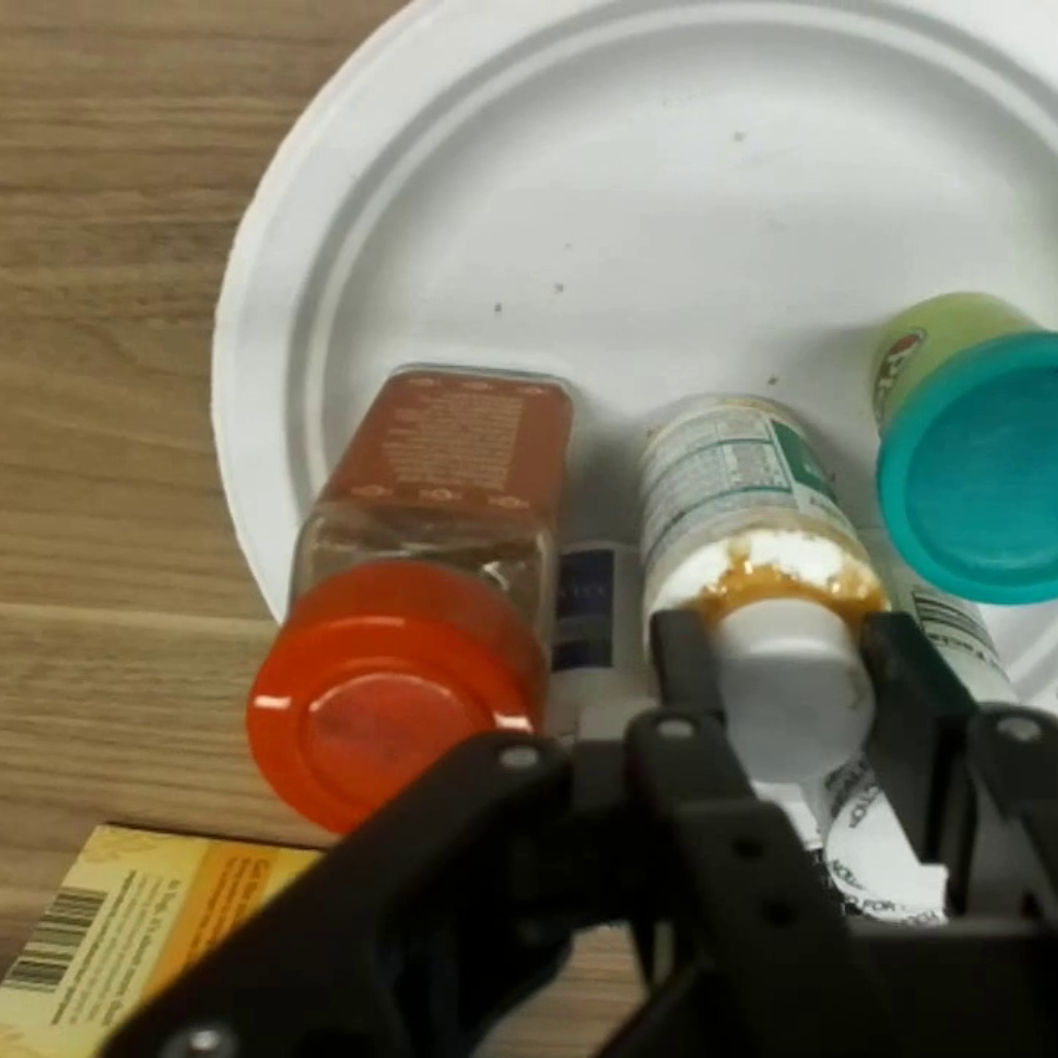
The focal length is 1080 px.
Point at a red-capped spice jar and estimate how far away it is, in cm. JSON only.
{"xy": [406, 663], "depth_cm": 15.2}
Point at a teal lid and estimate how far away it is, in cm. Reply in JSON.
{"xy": [1027, 475], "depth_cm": 19.1}
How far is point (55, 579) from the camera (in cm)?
27.7
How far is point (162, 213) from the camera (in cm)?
23.1
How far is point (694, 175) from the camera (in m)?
0.221
